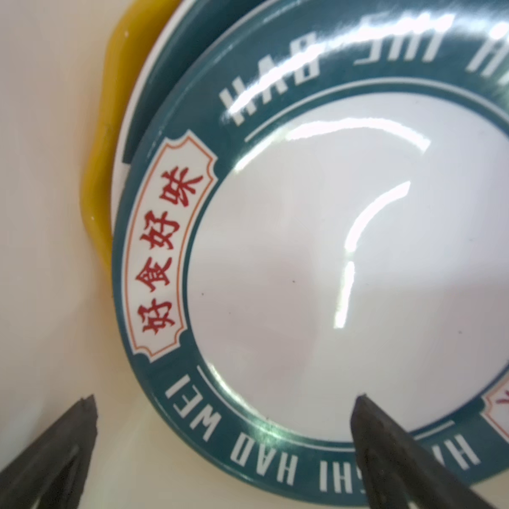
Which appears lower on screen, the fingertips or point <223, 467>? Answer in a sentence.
In the picture, point <223, 467> appears lower than the fingertips.
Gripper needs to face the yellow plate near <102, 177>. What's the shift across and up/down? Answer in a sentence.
To face the yellow plate near <102, 177> head-on, the hand should translate 4.1 cm left and 6.5 cm up.
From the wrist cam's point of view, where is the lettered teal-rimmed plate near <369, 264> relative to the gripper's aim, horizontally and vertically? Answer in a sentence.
To face the lettered teal-rimmed plate near <369, 264> head-on, the hand should translate 5.6 cm right and 3.5 cm up.
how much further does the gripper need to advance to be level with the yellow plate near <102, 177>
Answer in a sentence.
The forward offset of the yellow plate near <102, 177> from the gripper's fingertips along the tool axis is 3.6 cm.
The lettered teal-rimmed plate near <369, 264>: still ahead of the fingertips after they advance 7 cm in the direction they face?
Nope
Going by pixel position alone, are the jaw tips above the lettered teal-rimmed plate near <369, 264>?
Nope.
